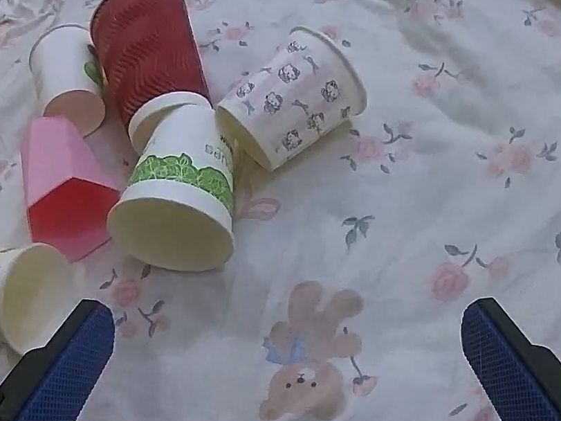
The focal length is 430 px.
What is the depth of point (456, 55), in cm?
29.3
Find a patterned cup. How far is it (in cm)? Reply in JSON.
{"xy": [171, 217], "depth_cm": 21.1}
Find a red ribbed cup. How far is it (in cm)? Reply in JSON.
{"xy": [140, 32], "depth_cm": 28.1}
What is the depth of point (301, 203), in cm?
25.9
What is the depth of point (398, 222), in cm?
24.1
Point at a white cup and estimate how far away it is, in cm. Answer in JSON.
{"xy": [310, 85], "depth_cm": 23.8}
